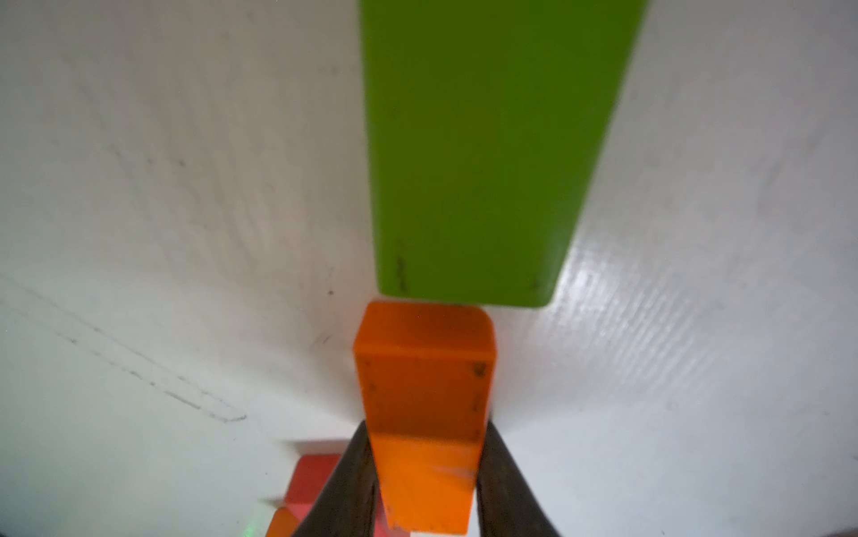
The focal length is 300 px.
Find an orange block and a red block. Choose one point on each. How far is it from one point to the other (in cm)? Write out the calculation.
Orange block: pixel (415, 409), depth ≈ 7.0 cm
Red block: pixel (314, 468), depth ≈ 10.8 cm
Offset across the image ≈ 5.3 cm
Depth offset = 10.8 − 7.0 = 3.8 cm
Distance = √(offset across the image² + depth offset²) = √(5.3² + 3.8²) = 6.5 cm
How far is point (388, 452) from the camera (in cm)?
8.0
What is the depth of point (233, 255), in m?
0.065
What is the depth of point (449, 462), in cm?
8.1
